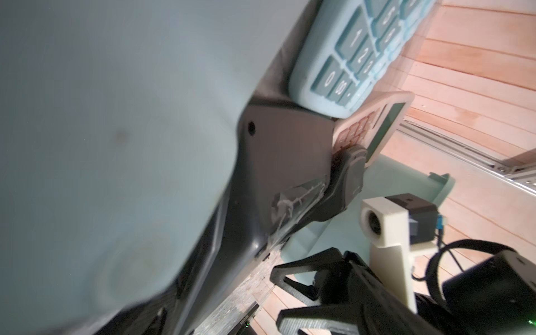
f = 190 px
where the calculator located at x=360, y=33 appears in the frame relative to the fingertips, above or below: above
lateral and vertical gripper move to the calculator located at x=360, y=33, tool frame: right 4.1 cm and up 10.1 cm
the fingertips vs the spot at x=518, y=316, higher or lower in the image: higher
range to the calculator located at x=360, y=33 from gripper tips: 11.4 cm
